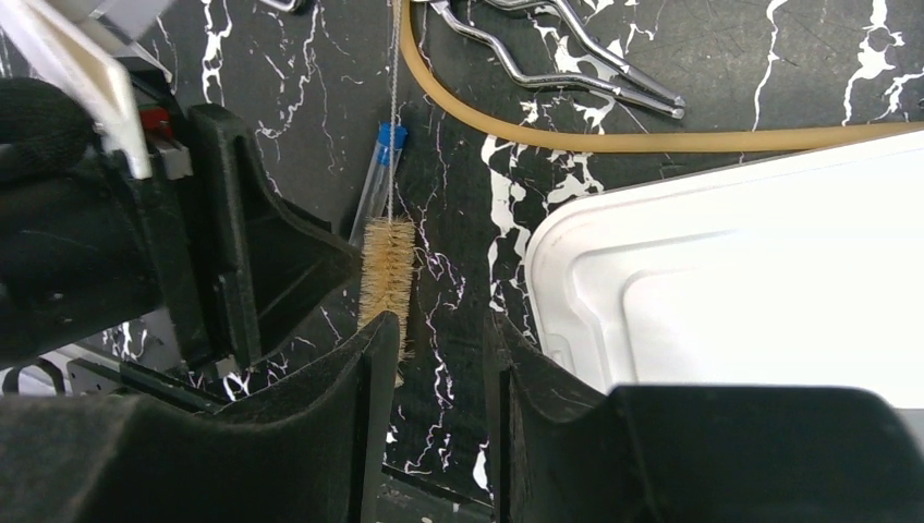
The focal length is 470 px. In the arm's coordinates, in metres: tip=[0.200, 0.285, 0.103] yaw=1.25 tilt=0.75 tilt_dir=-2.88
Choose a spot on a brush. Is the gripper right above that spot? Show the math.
Brush: pixel (388, 267)
Going straight down, the gripper lands at: (528, 259)
Error right in the image ≈ -0.068 m
Error up in the image ≈ -0.008 m
Image right, in the arm's axes = (cos(yaw), sin(yaw)) = (cos(1.25), sin(1.25)) = (0.315, 0.949)
Image up, in the arm's axes = (-sin(yaw), cos(yaw)) = (-0.949, 0.315)
Move = error right × image right + error up × image up = -0.068 × (0.315, 0.949) + (-0.008) × (-0.949, 0.315) = (-0.014, -0.067) m
Target = tip + move = (0.200, 0.285) + (-0.014, -0.067) = (0.186, 0.218) m
Length of the move = √((-0.014)² + (-0.067)²) = 0.068 m
Lined up (within 0.02 m)? 0.068 ≥ 0.02, so no
